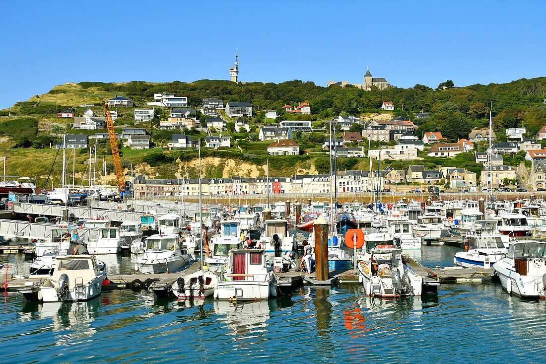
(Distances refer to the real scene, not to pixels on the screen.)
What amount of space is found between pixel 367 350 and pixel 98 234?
33.2m

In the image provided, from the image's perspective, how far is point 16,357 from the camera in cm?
1898

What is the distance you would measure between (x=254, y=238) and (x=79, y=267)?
2598cm

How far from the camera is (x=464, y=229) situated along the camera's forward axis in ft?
178

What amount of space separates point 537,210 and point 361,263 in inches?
1981

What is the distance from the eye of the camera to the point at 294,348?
1962cm

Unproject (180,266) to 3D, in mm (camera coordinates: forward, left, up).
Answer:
(34750, 5643, -5172)

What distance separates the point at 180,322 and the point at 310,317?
17.6 feet

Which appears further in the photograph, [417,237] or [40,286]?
[417,237]

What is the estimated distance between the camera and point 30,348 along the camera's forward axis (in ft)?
65.3

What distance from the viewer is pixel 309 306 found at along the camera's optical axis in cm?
2548

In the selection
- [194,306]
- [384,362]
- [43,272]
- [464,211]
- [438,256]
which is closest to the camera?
[384,362]

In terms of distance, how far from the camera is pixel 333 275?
30719 mm

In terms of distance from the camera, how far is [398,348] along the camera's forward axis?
1944cm

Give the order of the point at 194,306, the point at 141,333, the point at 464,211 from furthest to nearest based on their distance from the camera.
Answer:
the point at 464,211 > the point at 194,306 > the point at 141,333

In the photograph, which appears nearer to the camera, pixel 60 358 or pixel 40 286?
pixel 60 358

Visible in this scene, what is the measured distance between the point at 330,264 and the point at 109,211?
1491 inches

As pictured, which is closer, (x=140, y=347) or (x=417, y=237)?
(x=140, y=347)

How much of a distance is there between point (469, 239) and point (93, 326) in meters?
29.4

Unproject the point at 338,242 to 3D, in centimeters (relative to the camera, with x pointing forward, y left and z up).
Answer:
(3728, -429, -395)

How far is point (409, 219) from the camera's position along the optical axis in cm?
5972

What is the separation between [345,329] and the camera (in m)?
21.9

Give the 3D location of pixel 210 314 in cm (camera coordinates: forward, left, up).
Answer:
(2416, 268, -563)
